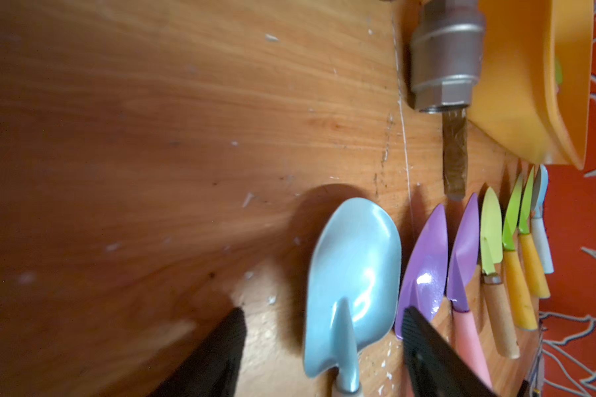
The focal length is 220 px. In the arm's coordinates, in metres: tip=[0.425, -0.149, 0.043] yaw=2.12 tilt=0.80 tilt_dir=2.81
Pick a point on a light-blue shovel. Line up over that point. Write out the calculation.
Light-blue shovel: pixel (354, 268)
Spot straight below the gripper: (292, 297)
Offset right in the image: about 0.041 m
Offset up in the image: about 0.008 m
Image right, in the arm's axes = (cos(yaw), sin(yaw)) = (cos(2.12), sin(2.12)) = (-0.522, 0.853)
Image up, in the arm's axes = (-sin(yaw), cos(yaw)) = (-0.853, -0.522)
Move = offset right * image right + offset up * image up = 0.041 * (-0.522, 0.853) + 0.008 * (-0.853, -0.522) = (-0.028, 0.031) m
Goal = tip + move = (0.425, -0.149) + (-0.028, 0.031) = (0.397, -0.118) m
Length of the move = sqrt((-0.028)^2 + 0.031^2) = 0.042 m
Lined up before the move (within 0.02 m)? 0.042 >= 0.02, so no
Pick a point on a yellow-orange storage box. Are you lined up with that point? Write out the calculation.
Yellow-orange storage box: pixel (522, 86)
Spot straight below the gripper: (292, 297)
Offset right in the image: about 0.159 m
Offset up in the image: about 0.124 m
Image right, in the arm's axes = (cos(yaw), sin(yaw)) = (cos(2.12), sin(2.12)) = (-0.522, 0.853)
Image up, in the arm's axes = (-sin(yaw), cos(yaw)) = (-0.853, -0.522)
Move = offset right * image right + offset up * image up = 0.159 * (-0.522, 0.853) + 0.124 * (-0.853, -0.522) = (-0.189, 0.071) m
Goal = tip + move = (0.425, -0.149) + (-0.189, 0.071) = (0.236, -0.078) m
Length of the move = sqrt((-0.189)^2 + 0.071^2) = 0.202 m
Lined up (within 0.02 m)? 0.202 >= 0.02, so no
